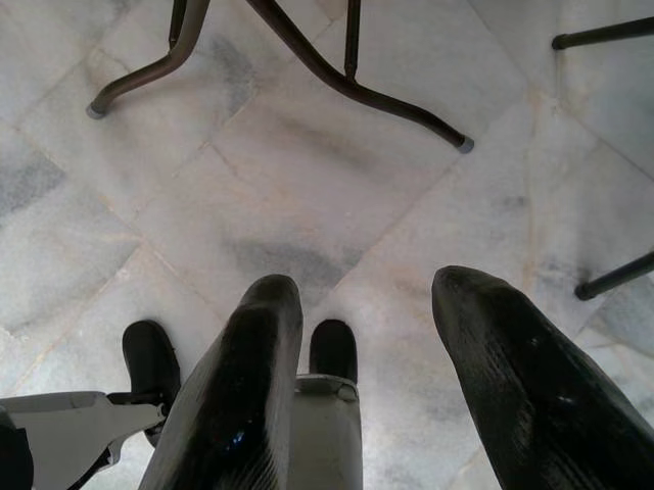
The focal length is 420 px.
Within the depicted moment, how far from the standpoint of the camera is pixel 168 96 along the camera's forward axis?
2.248 feet

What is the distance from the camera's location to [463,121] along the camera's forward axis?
2.177 ft

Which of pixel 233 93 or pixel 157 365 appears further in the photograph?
pixel 233 93

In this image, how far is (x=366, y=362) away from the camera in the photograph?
0.62 meters

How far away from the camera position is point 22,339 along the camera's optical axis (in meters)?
0.64

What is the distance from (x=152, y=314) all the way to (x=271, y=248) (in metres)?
0.21

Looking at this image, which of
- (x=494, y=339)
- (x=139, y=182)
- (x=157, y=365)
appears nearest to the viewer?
(x=494, y=339)

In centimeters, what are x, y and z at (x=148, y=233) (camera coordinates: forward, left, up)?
(65.6, 28.5, 1.1)

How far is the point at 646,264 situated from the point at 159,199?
0.69 m

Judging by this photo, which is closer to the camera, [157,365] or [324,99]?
[157,365]

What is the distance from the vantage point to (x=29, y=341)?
25.11 inches

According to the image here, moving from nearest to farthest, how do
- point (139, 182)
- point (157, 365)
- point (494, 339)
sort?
1. point (494, 339)
2. point (157, 365)
3. point (139, 182)

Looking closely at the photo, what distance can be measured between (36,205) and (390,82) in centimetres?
61.6

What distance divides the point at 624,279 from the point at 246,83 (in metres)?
0.63

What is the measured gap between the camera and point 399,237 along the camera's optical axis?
2.114ft

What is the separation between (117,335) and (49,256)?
172mm

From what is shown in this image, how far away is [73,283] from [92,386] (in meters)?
0.16

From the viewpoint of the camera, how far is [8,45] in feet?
2.34

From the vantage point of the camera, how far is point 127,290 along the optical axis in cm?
64.4

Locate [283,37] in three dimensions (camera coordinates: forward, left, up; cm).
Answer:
(43.9, 4.6, 21.8)

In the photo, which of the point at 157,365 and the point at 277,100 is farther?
the point at 277,100

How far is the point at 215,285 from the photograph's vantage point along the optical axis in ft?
2.11

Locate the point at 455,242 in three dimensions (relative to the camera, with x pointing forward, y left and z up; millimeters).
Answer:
(641, -201, -3)
